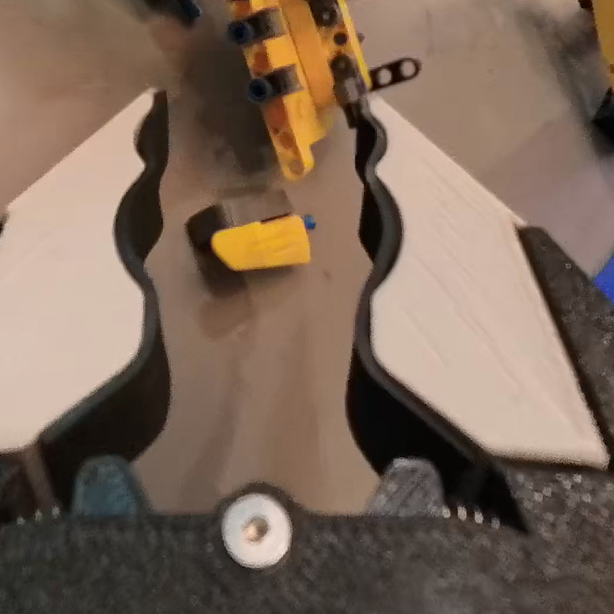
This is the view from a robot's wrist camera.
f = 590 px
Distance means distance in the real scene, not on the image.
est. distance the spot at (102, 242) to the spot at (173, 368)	8 cm.
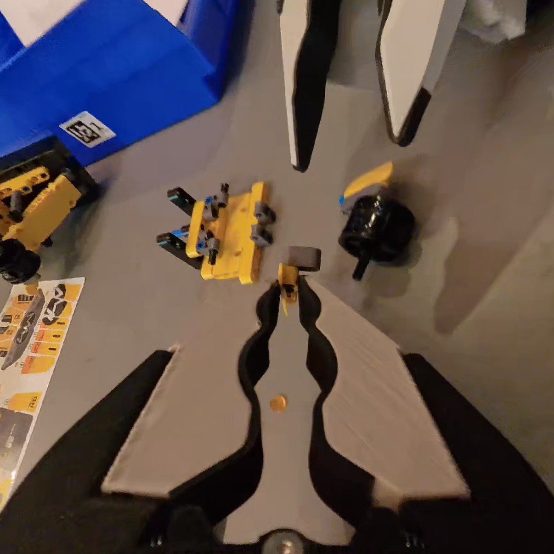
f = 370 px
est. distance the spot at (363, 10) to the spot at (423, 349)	15 cm.
